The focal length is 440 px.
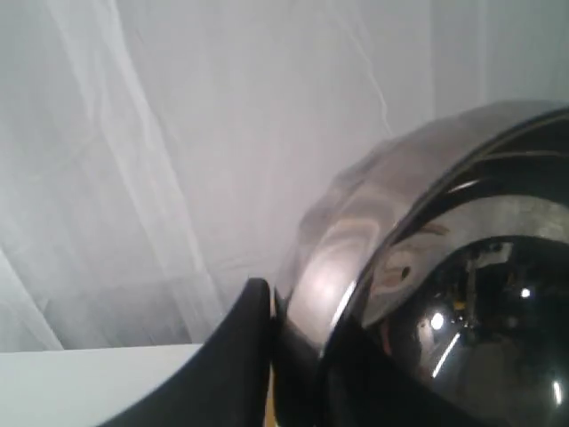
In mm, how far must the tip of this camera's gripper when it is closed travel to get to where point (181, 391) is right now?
55

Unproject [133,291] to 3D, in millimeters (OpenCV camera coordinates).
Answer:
(-195, 128, 577)

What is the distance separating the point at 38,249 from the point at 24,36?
0.266 m

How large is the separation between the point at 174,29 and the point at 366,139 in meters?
0.205

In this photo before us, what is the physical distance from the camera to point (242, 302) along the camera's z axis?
10.0cm

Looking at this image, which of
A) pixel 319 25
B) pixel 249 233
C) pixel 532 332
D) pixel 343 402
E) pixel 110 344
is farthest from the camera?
pixel 110 344

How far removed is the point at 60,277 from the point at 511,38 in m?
0.573

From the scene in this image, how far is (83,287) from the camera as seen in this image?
58.2cm

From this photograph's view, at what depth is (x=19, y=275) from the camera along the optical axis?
1.907ft

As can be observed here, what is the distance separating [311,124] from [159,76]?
0.502 feet

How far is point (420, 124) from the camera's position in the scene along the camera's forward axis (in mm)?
414

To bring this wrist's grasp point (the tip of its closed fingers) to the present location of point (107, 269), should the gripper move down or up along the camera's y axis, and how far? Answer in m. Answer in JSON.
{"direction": "down", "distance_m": 0.064}

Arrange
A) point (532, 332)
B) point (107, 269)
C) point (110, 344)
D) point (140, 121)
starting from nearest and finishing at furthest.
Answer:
1. point (532, 332)
2. point (140, 121)
3. point (107, 269)
4. point (110, 344)

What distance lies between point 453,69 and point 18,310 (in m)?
0.629

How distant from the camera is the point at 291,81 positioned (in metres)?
0.408

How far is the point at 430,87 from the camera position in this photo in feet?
1.297

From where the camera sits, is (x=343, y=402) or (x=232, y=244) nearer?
(x=343, y=402)

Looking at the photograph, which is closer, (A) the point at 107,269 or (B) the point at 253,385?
(B) the point at 253,385

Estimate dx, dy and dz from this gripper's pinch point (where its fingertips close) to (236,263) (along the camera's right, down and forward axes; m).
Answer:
(-0.057, 0.053, 0.411)

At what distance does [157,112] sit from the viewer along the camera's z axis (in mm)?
441

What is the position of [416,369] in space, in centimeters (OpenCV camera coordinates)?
(4.1, 5.4, 13.7)

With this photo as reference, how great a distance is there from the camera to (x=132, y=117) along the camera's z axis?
0.448 meters

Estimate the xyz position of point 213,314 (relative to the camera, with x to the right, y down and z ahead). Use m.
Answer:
(-0.091, 0.159, 0.579)

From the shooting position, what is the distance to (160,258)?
54.1 cm

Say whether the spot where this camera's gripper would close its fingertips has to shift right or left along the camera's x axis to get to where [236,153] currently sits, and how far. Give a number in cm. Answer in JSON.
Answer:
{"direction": "left", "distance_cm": 5.0}

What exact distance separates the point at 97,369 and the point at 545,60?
570 millimetres

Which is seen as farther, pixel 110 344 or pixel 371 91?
pixel 110 344
